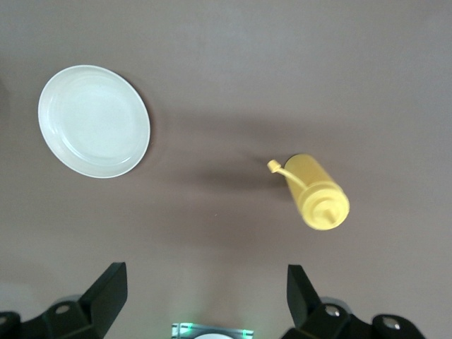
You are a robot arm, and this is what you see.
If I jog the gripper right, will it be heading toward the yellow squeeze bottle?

yes

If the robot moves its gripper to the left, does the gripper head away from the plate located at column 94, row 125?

no

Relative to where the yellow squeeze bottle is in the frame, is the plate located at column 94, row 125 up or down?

up

